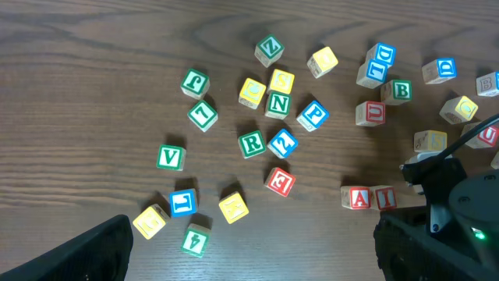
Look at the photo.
how far forward along the gripper's pointing direction is the yellow-faced cube located at (252, 93) relative to the finger tips
I need it in cm. Digits only.

27.4

How much lateral travel brings the tool tip in line with the yellow cube located at (232, 206), in cm? Digits only. Count right as positive.

-2.4

If the gripper moves 8cm in the direction it points, is it still short of the yellow cube located at (232, 206), or not?

yep

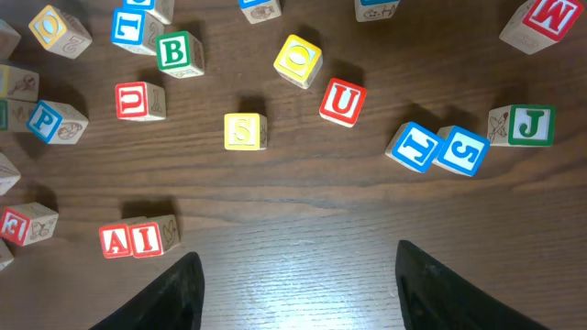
how far forward along the gripper's pointing direction is the butterfly cube located at (29, 219) relative to the finger tips
I need it in cm. Digits only.

15.8

How much lateral travel brings the tool tip in line with the red-framed neighbour cube located at (345, 96), in cm? Digits only. Count right as positive.

4.2

If the gripper moves 7cm in the direction it points, is it still short of the yellow-faced cube located at (245, 125), or not?

yep

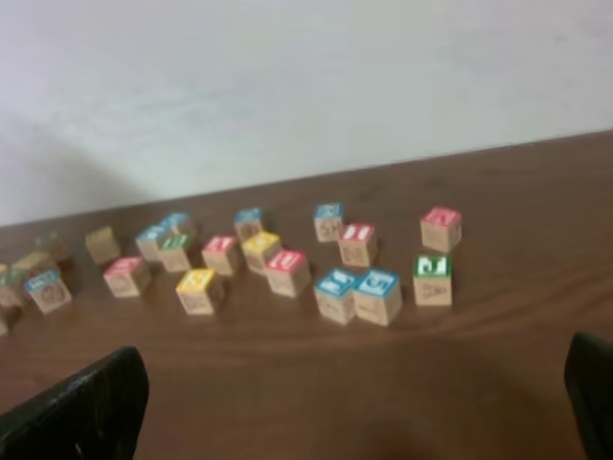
how far forward along the gripper's pointing direction is the yellow-faced cube located at (261, 248) relative to the finger tips
I need it in cm. Digits only.

29.8

How much lateral travel brings the tool tip in line with the yellow-faced cube located at (261, 248), in cm? Digits only. Positive means right.

-8.7

If the gripper moves 10cm in the direction it points, is it still short of the butterfly cube located at (333, 286), or not?

yep

